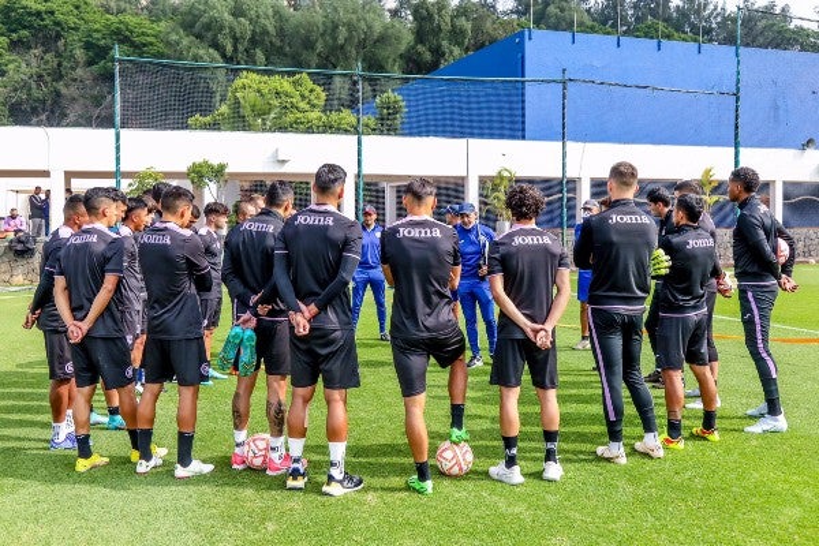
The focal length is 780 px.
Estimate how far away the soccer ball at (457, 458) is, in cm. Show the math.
Edges: (435, 458), (473, 458)
Real size ≈ 27.0 cm
Size in pixels = 473 - 435 = 38 px
Depth = focal length × real size / size in pixels = 780 × 27.0 / 38 = 554.2 cm
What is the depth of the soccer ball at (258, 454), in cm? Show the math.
Edges: (259, 433), (255, 469)
Real size ≈ 26.5 cm
Size in pixels = √((259 - 255)² + (469 - 433)²) = 36 px
Depth = focal length × real size / size in pixels = 780 × 26.5 / 36 = 574.2 cm
